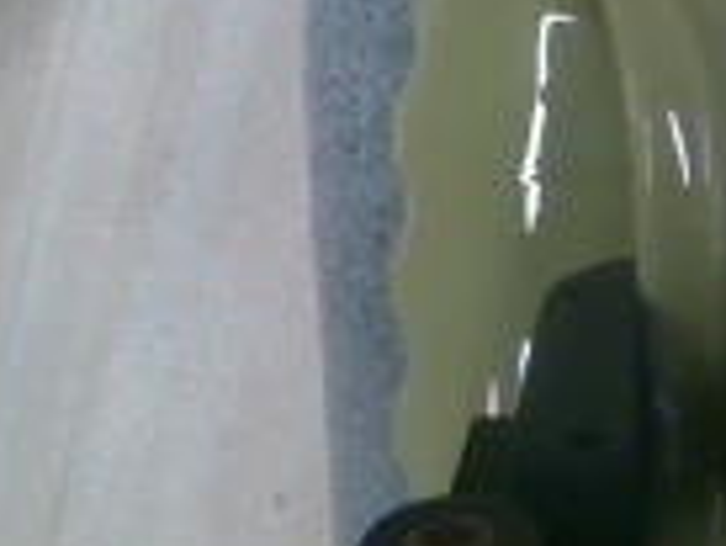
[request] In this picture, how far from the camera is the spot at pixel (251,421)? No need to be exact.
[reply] 18 cm
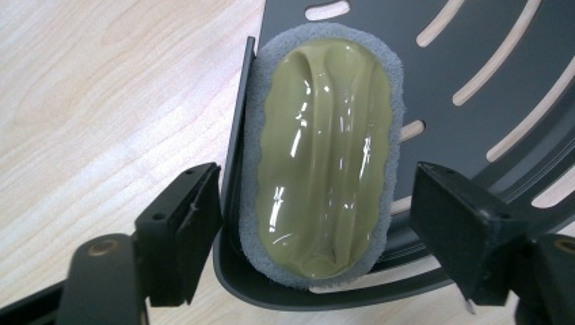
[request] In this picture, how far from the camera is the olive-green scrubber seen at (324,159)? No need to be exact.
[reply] 13 cm
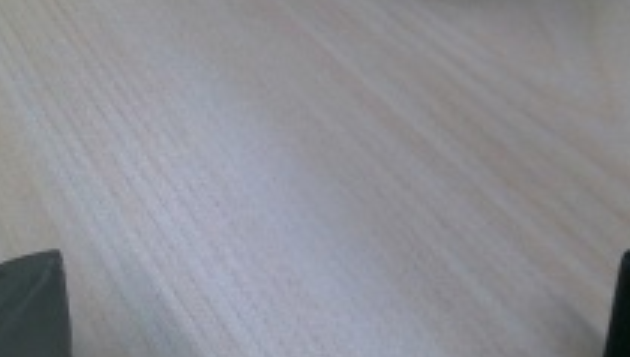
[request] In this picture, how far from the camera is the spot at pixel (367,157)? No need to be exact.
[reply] 16 cm
